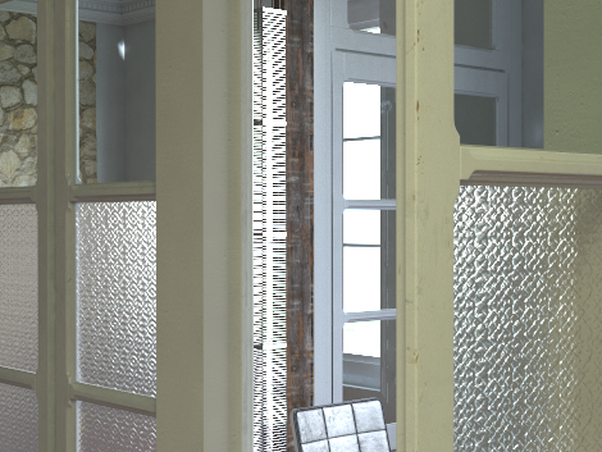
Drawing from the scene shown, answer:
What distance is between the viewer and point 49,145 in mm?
2497

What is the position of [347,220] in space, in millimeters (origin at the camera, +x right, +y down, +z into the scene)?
(174, -20, 4355)

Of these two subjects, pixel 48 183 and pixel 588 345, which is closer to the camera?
pixel 588 345

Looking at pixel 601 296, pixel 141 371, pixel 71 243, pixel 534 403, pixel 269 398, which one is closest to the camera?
pixel 534 403

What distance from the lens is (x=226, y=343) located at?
79.3 inches

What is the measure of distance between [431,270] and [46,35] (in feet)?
5.25

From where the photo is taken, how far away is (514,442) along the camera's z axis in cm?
125

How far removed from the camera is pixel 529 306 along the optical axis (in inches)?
49.9

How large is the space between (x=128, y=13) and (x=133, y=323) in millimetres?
633

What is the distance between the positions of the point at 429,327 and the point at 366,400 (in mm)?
2879

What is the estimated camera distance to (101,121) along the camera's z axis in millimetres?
2365

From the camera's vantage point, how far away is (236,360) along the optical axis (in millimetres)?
2031

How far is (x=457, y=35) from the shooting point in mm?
1181

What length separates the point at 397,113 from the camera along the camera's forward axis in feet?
3.76

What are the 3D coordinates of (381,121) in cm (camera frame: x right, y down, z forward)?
(31, -41, 448)

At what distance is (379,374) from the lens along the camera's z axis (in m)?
4.48

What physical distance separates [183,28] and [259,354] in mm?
2178

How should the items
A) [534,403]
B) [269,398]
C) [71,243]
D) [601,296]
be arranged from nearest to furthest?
[534,403], [601,296], [71,243], [269,398]

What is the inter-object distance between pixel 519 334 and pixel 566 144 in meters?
0.23

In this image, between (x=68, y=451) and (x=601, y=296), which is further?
(x=68, y=451)

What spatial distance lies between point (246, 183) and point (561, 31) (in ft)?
2.74

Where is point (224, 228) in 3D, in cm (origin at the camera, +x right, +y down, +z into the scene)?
(-14, 0, 201)

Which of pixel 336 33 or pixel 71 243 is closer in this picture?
pixel 71 243
